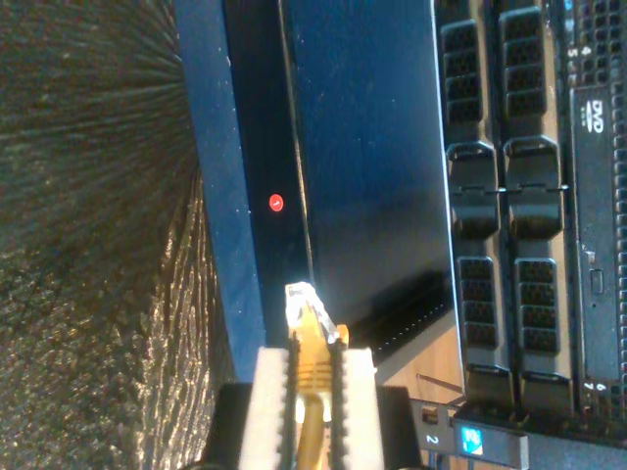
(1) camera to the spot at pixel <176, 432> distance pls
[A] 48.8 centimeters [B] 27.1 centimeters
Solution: B
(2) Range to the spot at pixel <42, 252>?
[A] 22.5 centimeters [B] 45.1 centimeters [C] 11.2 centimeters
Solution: A
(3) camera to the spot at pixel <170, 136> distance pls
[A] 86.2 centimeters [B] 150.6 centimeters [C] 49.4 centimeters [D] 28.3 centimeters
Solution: D
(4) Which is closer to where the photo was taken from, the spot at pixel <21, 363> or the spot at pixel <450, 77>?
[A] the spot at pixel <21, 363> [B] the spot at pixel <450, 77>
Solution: A
